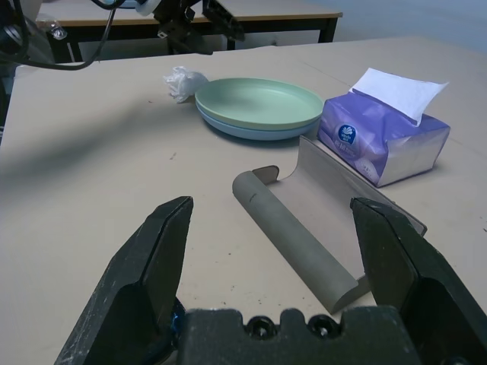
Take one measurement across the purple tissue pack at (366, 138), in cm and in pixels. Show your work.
True size ≈ 14.4 cm
Endpoints: (320, 123), (434, 161)
Size in pixels = √((434 − 320)² + (161 − 123)²) = 120 px
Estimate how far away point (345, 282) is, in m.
0.21
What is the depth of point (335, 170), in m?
0.28
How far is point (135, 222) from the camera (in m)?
0.27
